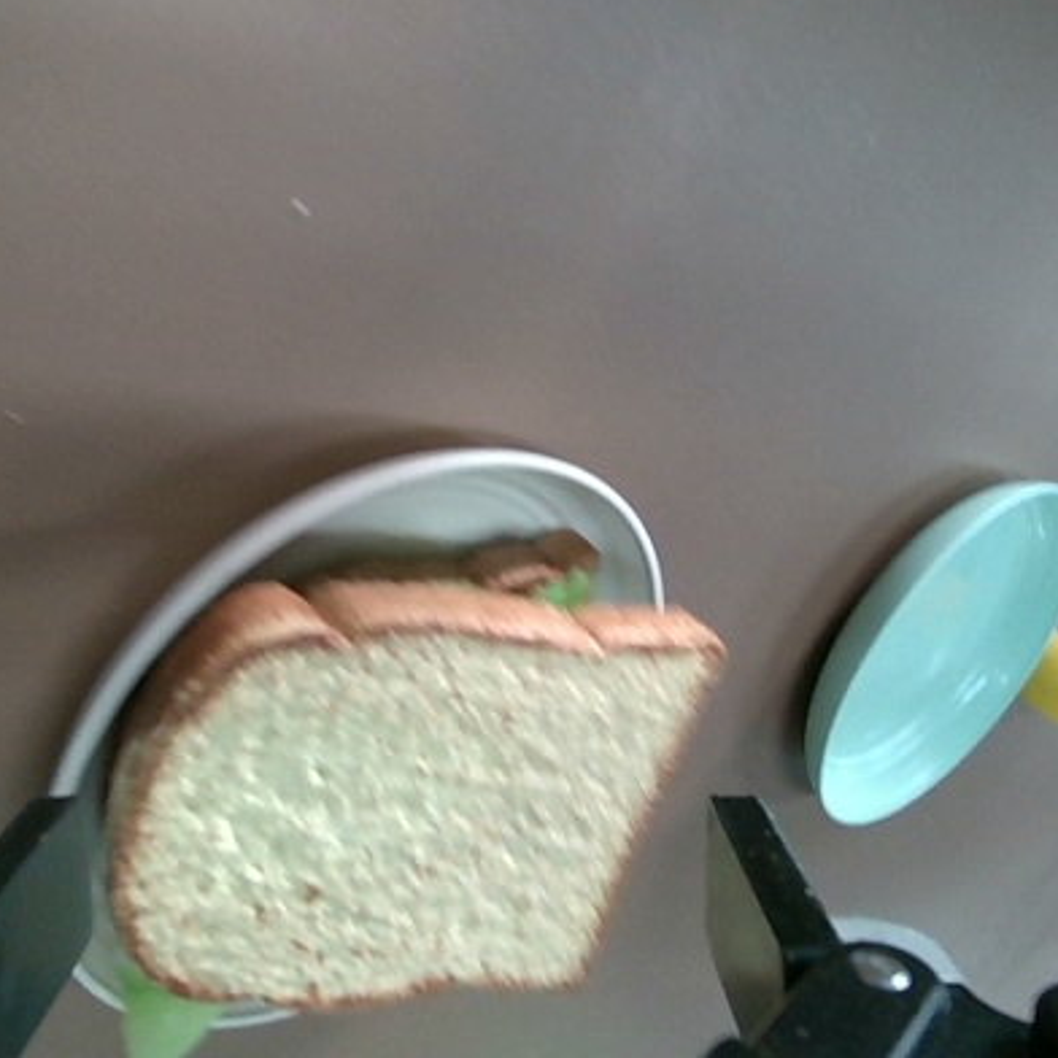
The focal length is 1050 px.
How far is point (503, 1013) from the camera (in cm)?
46.7
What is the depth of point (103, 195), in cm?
21.2
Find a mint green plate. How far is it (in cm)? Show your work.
Pixel: (940, 641)
Edges: (827, 809), (1051, 485)
Size in the image = √((1051 − 827)² + (809 − 485)²) = 394 px
Physical size ≈ 19.0 cm
Distance = focal length × physical size / size in the image = 1050 × 19.0 / 394 = 50.6 cm
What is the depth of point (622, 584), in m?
0.335
